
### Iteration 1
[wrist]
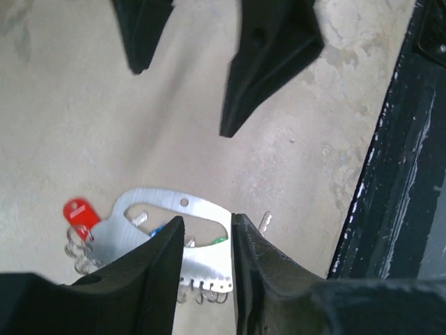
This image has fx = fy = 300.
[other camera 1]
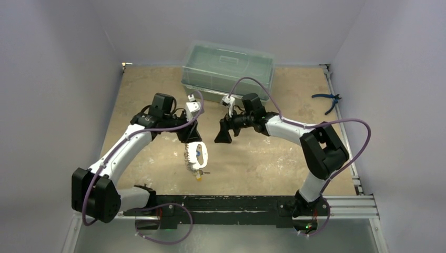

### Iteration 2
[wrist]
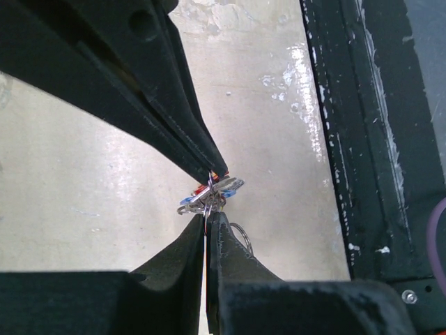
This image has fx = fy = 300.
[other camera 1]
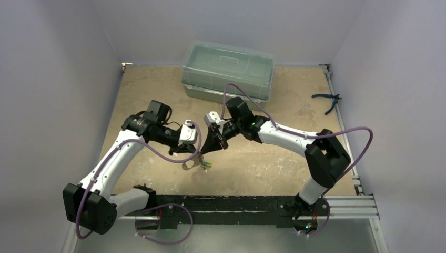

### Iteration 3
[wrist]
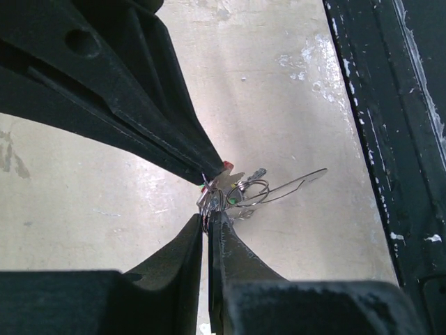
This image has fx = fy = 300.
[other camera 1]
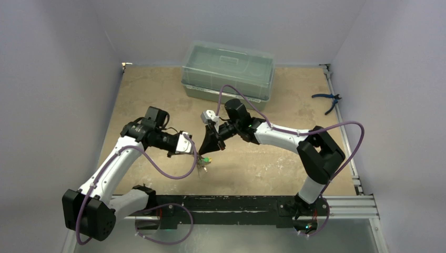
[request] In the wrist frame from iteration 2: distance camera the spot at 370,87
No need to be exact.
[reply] roughly 32 centimeters
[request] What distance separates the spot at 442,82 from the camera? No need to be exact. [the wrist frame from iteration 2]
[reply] roughly 32 centimeters
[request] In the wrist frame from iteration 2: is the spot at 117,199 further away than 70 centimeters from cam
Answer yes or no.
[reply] no
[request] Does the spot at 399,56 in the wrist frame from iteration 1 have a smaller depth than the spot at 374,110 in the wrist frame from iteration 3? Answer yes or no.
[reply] no
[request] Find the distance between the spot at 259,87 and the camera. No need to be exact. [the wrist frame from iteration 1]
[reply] roughly 18 centimeters
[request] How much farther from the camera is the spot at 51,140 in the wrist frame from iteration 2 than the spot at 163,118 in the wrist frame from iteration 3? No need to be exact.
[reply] 22 centimeters
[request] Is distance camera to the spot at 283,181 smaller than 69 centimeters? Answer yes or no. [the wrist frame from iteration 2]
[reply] yes
